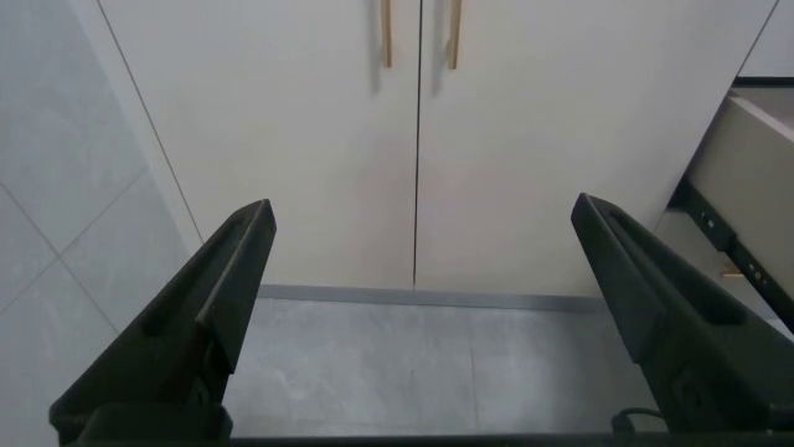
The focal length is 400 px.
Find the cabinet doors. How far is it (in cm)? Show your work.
Location: (410, 137)
Edge pixels: (161, 144), (416, 144)
Size in pixels = 416 - 161 = 255 px
Physical size ≈ 40.3 cm
Distance from the camera = focal length × physical size / size in pixels = 400 × 40.3 / 255 = 63.2 cm
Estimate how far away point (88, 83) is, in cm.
53.8
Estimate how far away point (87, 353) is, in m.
0.563
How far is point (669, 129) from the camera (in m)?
0.566
